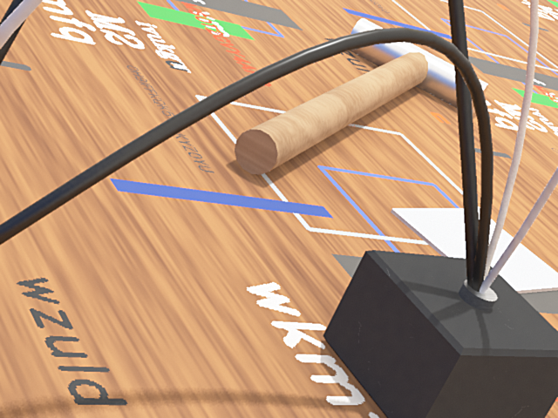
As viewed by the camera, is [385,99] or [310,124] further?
[385,99]

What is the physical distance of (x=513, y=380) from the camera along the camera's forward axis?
0.474 m

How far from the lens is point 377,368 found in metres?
0.483

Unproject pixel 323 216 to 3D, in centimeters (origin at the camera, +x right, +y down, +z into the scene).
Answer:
(2.3, 0.4, 63.0)

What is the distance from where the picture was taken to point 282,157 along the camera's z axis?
0.638 meters

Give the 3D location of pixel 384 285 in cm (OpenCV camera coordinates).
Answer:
(4.2, 3.1, 48.4)

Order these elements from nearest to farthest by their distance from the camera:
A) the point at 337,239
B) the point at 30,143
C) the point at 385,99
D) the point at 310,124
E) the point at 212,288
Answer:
the point at 212,288 < the point at 30,143 < the point at 337,239 < the point at 310,124 < the point at 385,99

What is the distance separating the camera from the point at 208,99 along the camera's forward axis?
0.334 metres

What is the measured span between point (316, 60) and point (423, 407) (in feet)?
0.551

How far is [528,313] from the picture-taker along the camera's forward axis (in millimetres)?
501

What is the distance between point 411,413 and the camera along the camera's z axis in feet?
1.525

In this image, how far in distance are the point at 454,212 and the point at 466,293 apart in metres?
0.227

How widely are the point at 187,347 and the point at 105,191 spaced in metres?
0.117

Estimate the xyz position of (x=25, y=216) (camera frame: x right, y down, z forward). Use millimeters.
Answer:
(-68, 2, 322)

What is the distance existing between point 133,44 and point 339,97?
0.132 meters

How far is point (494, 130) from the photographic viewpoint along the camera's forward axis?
0.902 meters

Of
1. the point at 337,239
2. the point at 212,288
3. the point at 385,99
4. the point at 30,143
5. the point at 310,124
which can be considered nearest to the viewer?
the point at 212,288

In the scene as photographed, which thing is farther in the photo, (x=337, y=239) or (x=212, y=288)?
(x=337, y=239)

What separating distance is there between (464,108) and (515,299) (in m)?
0.091

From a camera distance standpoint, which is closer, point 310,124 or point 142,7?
point 310,124

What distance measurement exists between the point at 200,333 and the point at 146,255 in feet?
0.180

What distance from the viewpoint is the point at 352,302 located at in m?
0.499

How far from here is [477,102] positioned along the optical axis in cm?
43.0
